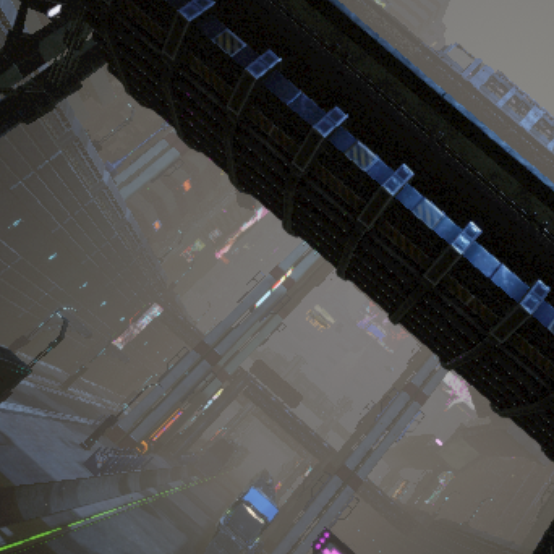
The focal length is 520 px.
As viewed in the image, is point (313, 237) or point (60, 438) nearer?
point (313, 237)

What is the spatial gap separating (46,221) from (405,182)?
34417mm

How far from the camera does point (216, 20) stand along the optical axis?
8.59 meters

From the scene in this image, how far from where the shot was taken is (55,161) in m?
34.5

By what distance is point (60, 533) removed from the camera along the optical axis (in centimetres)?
2277

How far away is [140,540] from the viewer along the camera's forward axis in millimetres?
29909

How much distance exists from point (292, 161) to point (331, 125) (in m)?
0.80

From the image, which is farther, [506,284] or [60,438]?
[60,438]

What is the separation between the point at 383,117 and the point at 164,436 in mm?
49293

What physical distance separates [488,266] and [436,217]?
1.07m

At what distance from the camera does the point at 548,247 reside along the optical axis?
7.17m

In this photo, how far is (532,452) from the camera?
52.5m

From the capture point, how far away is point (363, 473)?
134 feet

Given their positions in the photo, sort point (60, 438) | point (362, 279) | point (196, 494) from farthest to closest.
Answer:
point (196, 494)
point (60, 438)
point (362, 279)

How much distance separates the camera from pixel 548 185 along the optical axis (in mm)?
6895

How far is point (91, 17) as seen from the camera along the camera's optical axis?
9887mm

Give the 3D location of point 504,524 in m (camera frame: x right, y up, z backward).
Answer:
(28.39, -30.97, -58.69)

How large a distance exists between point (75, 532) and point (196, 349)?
67.1 feet

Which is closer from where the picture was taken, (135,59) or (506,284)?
(506,284)

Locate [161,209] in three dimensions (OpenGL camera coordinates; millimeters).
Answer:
(-13996, 8268, -71094)

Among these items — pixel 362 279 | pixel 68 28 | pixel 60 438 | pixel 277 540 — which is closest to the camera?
pixel 362 279

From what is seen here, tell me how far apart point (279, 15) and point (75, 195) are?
32.6 m

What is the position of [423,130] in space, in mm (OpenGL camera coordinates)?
(2286, 2237, -7871)
